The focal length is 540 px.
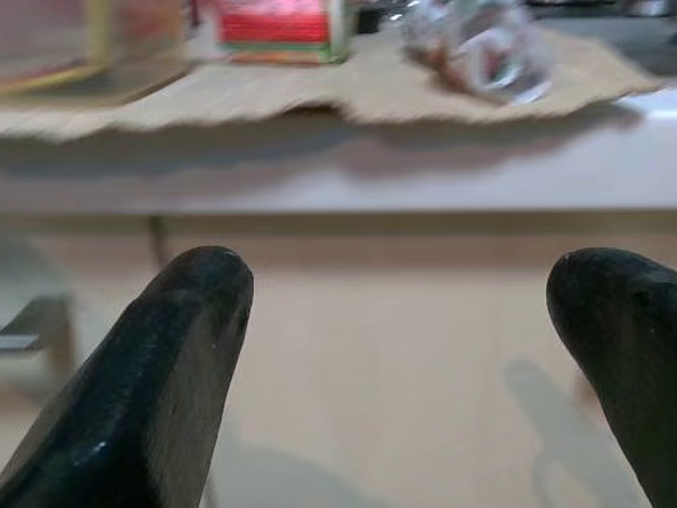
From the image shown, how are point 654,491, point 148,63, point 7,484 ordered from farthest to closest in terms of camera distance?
point 148,63 > point 654,491 > point 7,484

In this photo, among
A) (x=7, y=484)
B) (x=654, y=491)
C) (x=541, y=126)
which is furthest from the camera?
(x=541, y=126)

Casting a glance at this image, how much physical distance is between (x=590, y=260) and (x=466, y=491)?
0.753 ft

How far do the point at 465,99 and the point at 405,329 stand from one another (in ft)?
0.335

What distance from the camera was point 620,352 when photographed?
0.081 metres

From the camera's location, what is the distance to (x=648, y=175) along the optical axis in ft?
0.594

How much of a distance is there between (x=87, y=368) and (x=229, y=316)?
2.8cm

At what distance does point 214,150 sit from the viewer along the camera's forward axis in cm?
17.0

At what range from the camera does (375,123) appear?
163 millimetres

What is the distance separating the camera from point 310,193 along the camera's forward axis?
184mm

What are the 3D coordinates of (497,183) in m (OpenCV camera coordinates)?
(0.054, -0.024, 0.181)

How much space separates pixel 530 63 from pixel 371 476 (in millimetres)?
211

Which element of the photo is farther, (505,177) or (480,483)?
(480,483)

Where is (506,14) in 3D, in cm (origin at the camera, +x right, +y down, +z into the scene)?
(5.7, -8.2, 17.8)

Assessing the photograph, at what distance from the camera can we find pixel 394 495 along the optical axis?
28.6cm

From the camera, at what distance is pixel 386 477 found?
11.00 inches

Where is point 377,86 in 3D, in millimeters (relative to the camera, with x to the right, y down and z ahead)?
(14, -62, 197)

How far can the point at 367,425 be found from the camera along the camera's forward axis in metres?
0.262

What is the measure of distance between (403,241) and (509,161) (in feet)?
0.176

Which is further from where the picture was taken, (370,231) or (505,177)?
(370,231)

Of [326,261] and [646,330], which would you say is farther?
[326,261]

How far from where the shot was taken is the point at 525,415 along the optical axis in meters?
0.255

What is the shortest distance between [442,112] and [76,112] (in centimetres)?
11.8
